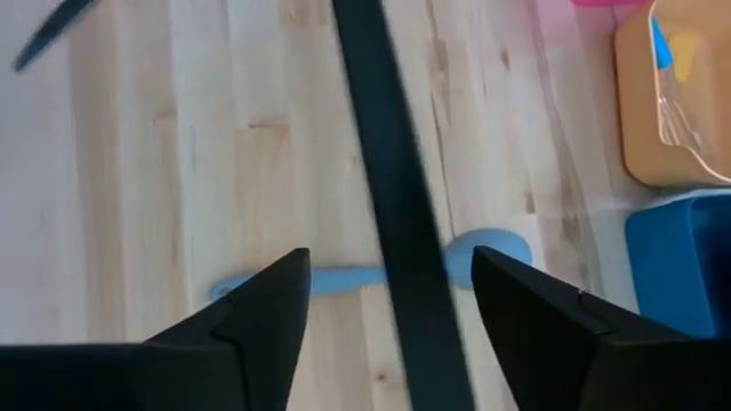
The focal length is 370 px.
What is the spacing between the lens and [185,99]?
0.30 metres

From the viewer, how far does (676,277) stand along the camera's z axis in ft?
1.02

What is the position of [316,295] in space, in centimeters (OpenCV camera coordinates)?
(-3.8, 7.4, 30.2)

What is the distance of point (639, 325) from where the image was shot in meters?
0.06

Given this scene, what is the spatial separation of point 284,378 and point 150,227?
25.4cm

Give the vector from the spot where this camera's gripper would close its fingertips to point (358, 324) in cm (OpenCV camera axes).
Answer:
(-1.5, 8.0, 19.6)

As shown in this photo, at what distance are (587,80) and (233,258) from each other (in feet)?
1.26

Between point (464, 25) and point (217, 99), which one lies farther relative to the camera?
point (464, 25)

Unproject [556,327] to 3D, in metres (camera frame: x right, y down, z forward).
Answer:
(0.037, 0.023, 0.070)

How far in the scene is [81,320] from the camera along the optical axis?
270 millimetres

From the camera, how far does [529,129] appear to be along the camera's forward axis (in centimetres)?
35.9

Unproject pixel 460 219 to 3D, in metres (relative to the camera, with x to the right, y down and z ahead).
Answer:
(0.087, 0.014, 0.334)

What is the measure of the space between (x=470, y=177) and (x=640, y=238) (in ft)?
0.56

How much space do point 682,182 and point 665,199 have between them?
0.195 ft

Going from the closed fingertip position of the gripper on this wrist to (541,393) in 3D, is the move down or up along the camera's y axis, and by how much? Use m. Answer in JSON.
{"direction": "down", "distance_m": 0.020}

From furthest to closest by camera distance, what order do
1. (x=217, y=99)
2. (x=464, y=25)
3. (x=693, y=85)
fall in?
(x=693, y=85), (x=464, y=25), (x=217, y=99)

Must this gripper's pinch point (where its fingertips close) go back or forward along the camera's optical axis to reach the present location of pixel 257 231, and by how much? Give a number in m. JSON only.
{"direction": "forward", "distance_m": 0.192}

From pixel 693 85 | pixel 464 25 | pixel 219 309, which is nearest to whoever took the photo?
pixel 219 309

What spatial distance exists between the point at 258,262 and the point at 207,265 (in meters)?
0.04

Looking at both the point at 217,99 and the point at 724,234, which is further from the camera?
the point at 724,234

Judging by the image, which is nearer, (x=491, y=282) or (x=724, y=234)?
(x=491, y=282)

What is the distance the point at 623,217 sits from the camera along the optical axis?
36.4 cm

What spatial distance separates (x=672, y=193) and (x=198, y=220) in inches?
17.82

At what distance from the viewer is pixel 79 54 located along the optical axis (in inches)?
11.60

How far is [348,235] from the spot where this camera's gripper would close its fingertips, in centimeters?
20.6

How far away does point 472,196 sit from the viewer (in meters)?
0.34

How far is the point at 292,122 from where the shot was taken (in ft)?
1.05
